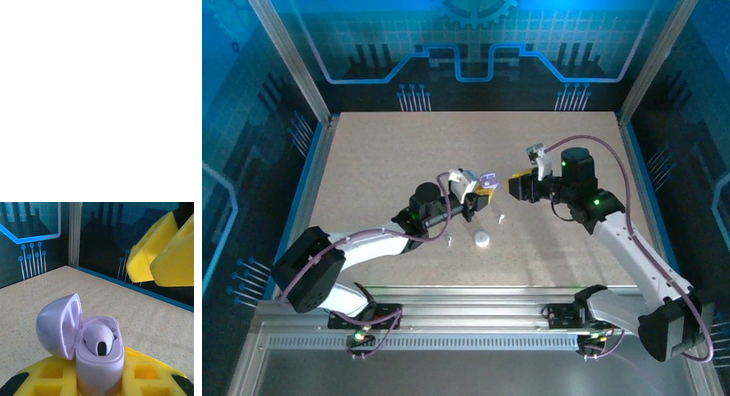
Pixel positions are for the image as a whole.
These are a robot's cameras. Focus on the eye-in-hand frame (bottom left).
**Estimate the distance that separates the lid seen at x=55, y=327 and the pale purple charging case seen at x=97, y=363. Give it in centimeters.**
2.0 centimeters

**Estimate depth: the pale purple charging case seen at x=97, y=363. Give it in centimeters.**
Close to 5.7 centimeters.

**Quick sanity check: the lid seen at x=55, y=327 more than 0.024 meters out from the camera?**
yes

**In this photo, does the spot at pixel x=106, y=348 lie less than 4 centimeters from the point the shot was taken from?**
no

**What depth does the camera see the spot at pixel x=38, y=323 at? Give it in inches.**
2.5 inches, roughly.

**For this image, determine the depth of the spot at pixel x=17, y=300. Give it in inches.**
About 19.7 inches.

